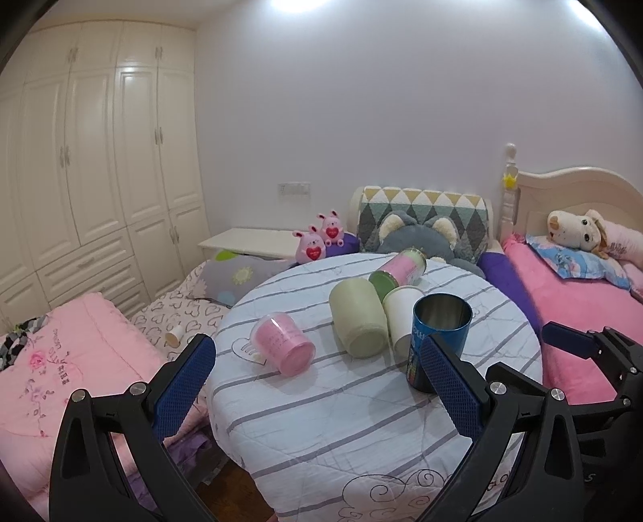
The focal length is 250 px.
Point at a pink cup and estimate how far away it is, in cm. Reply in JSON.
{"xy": [275, 336], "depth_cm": 29.2}
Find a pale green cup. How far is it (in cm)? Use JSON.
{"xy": [356, 307], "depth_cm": 32.5}
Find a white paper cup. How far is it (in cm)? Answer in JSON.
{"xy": [398, 303], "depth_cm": 33.3}
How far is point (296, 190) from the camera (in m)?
1.55
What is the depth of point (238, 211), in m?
1.85
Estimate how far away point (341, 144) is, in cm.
130.1
